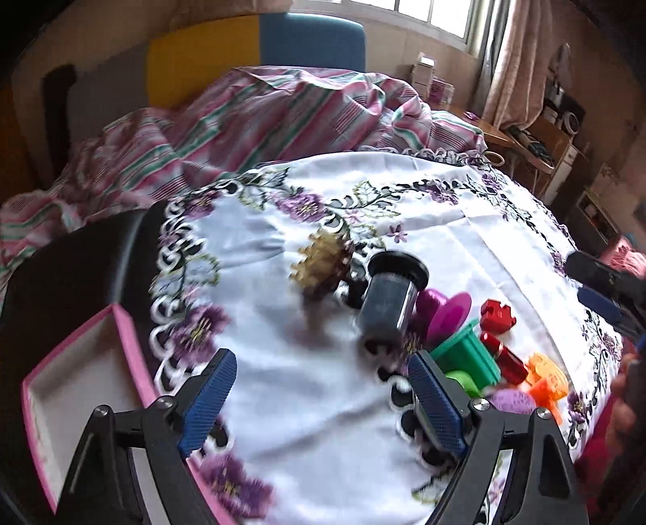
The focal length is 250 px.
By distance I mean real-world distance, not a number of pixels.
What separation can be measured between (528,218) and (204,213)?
59.6cm

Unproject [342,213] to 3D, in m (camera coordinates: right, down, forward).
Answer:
(0.027, -0.088, 0.306)

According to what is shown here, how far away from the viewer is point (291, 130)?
0.441m

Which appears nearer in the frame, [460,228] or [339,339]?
[339,339]

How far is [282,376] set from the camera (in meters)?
0.184

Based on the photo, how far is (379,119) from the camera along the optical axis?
17.28 inches

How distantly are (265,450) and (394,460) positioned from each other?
0.098 metres

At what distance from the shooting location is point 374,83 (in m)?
0.497

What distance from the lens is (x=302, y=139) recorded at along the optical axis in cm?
44.4

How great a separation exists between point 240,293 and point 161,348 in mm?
91

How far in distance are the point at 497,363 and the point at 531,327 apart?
0.108m

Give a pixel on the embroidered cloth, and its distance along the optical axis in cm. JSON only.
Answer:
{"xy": [323, 404], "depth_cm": 17.4}

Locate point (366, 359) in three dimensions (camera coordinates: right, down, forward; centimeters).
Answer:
(3.8, 6.4, 20.0)

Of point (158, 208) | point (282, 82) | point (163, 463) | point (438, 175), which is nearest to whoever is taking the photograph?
point (163, 463)

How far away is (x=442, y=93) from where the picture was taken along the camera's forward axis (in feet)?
2.771

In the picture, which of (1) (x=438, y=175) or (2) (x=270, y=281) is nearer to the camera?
(2) (x=270, y=281)

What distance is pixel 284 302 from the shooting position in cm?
22.4

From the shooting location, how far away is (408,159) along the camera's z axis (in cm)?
40.5
